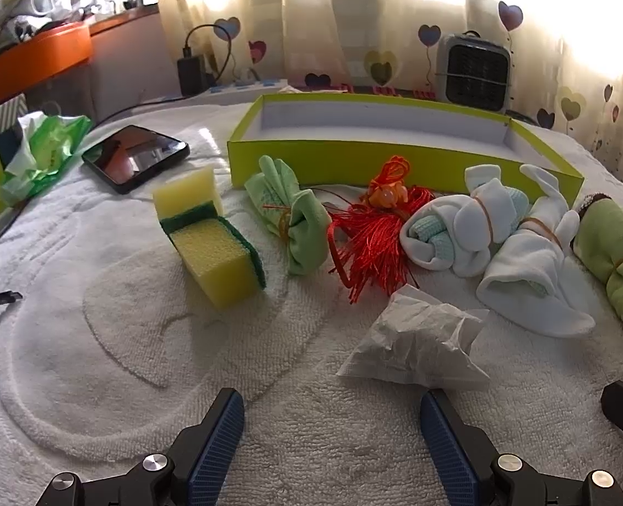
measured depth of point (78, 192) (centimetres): 27
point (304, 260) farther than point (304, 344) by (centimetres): 2
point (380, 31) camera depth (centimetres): 51
